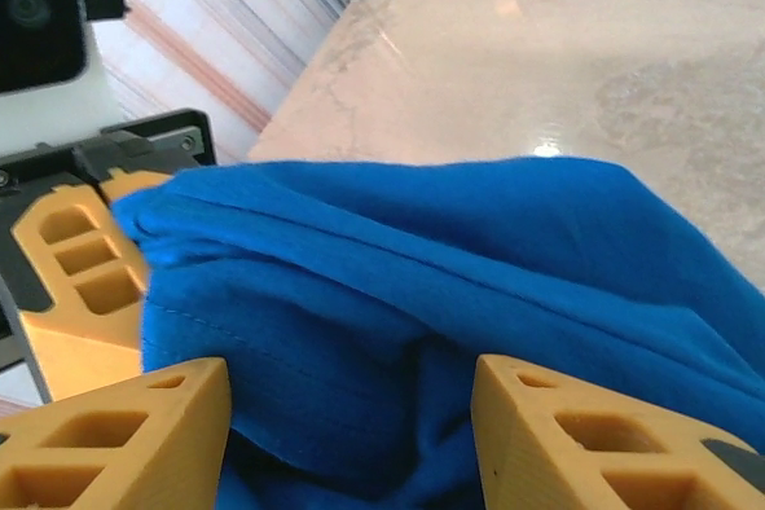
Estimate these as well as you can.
[request] what in-plane offset gets the end effector aligned with the shirt near (454,278) in the wrist cam view
[reply] Right by 1.9 centimetres, up by 1.8 centimetres
